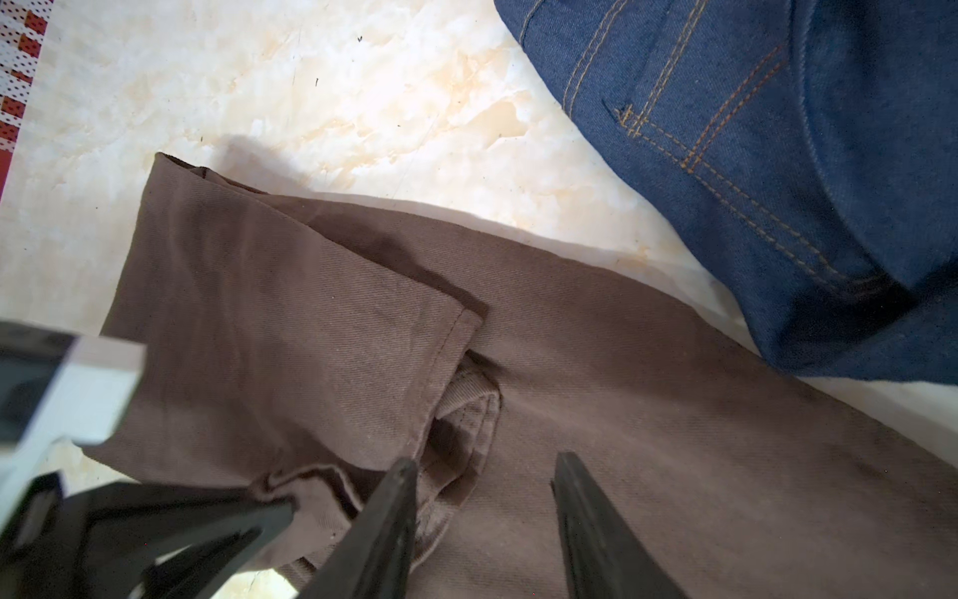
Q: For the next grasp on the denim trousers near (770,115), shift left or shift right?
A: right
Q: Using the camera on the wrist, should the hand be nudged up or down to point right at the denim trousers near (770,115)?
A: up
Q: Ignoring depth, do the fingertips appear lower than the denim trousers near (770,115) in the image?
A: yes
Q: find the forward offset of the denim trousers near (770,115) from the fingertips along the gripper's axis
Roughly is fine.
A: 8 cm
